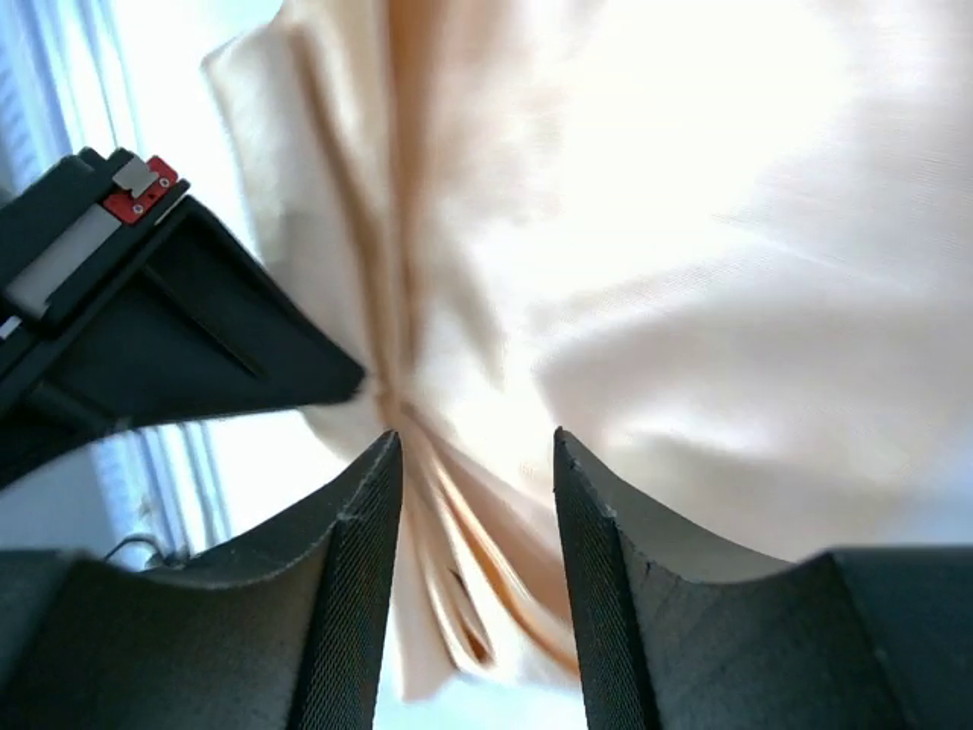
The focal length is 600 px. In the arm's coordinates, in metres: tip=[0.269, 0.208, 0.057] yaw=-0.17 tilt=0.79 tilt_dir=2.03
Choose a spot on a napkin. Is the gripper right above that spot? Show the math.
Napkin: at (684, 228)
Spot straight below the gripper: (553, 398)
Offset right in the image ~ 0.037 m
Offset up in the image ~ 0.054 m
Image right, in the arm's axes = (cos(yaw), sin(yaw)) = (cos(-0.17), sin(-0.17)) = (0.986, -0.169)
Image up, in the arm's axes = (-sin(yaw), cos(yaw)) = (0.169, 0.986)
Move = offset right * image right + offset up * image up = 0.037 * (0.986, -0.169) + 0.054 * (0.169, 0.986) = (0.046, 0.047) m
New position = tip + move = (0.269, 0.208) + (0.046, 0.047) = (0.315, 0.255) m
Distance to move = sqrt(0.046**2 + 0.047**2) = 0.066 m
Lined up (within 0.02 m)? 0.066 >= 0.02, so no
